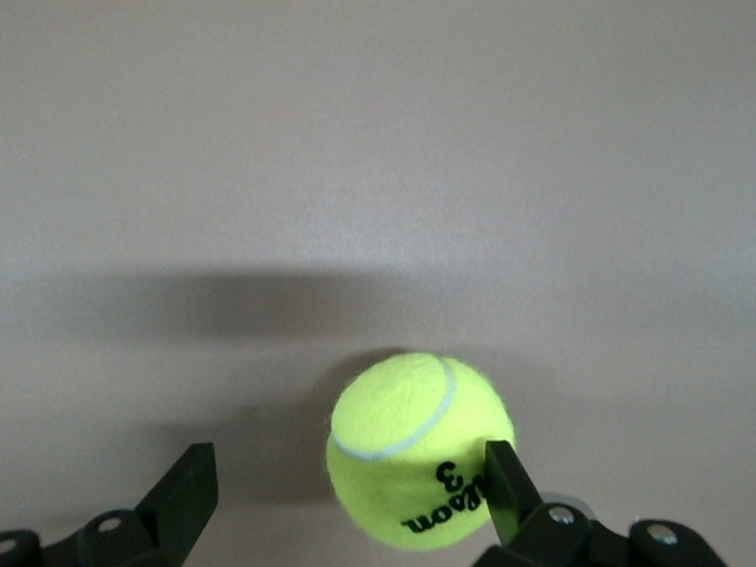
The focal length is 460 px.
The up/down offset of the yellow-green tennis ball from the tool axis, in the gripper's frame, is 1.5 cm up.
